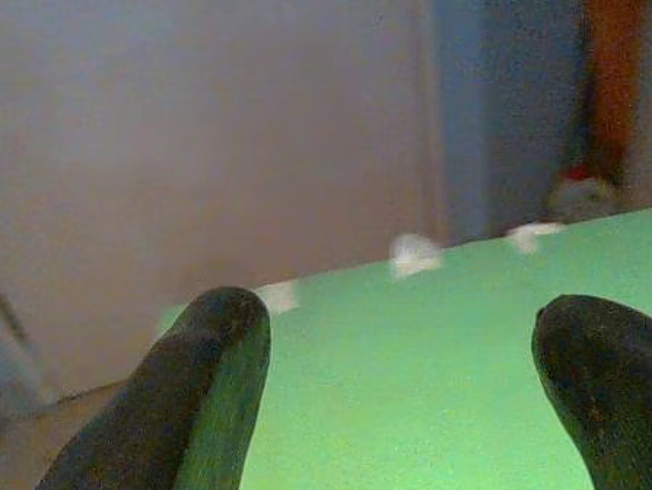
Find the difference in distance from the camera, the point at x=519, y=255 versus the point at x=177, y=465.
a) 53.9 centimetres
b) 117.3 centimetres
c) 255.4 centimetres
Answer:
a
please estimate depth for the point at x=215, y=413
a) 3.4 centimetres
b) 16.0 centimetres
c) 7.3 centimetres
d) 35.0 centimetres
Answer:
c
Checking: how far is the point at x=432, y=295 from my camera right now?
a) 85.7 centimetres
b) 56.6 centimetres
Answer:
b
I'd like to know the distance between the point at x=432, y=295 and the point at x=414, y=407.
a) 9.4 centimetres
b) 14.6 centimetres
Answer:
b
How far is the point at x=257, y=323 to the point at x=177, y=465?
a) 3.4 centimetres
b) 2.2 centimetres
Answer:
a
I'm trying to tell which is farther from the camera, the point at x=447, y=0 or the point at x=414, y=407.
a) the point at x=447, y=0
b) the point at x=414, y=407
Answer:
a
